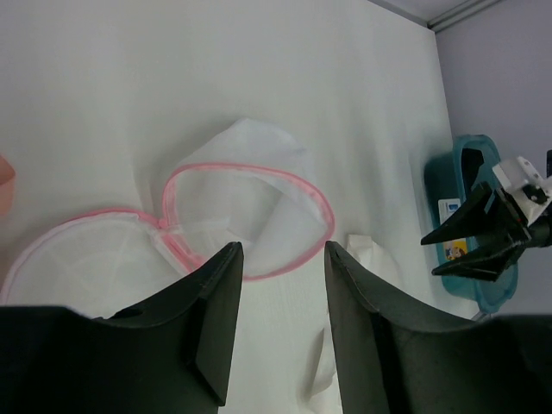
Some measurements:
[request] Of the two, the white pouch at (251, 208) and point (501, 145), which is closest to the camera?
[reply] the white pouch at (251, 208)
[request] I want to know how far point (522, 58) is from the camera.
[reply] around 0.741 meters
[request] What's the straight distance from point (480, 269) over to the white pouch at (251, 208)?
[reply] around 0.318 meters
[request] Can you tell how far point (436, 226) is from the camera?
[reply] around 0.706 meters
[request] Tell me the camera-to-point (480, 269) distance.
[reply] around 0.449 meters
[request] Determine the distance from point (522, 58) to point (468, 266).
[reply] around 0.579 meters
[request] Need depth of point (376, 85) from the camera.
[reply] around 0.634 meters
